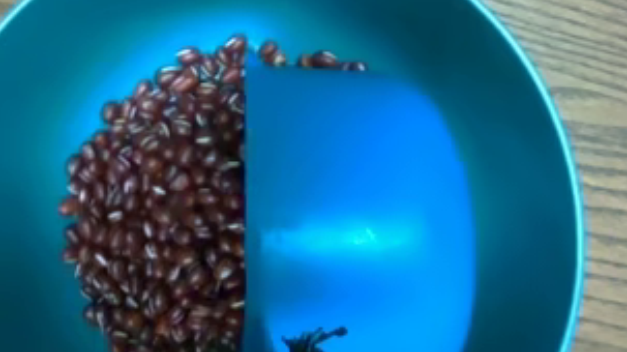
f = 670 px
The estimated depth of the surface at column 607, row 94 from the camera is 0.277 meters.
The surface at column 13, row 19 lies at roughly 0.161 meters from the camera.
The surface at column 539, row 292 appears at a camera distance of 0.184 meters.
